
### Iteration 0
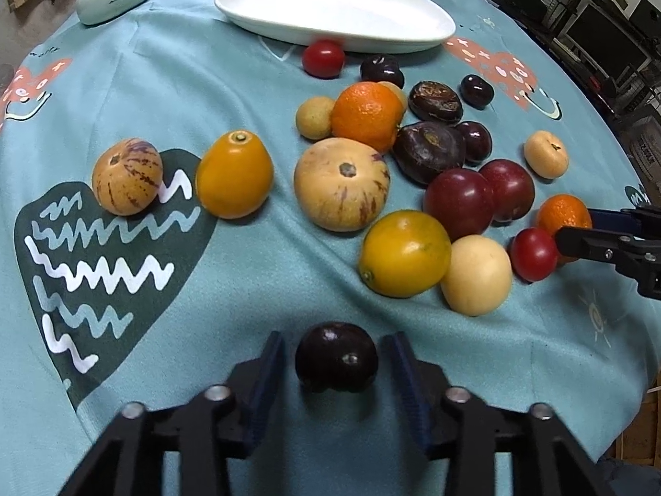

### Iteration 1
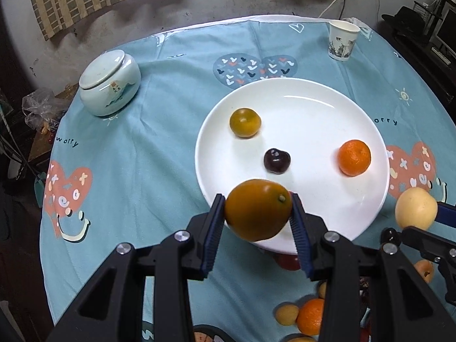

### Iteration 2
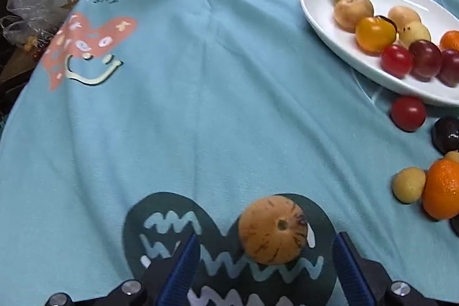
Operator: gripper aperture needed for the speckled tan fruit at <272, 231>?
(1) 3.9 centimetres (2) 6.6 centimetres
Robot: 1
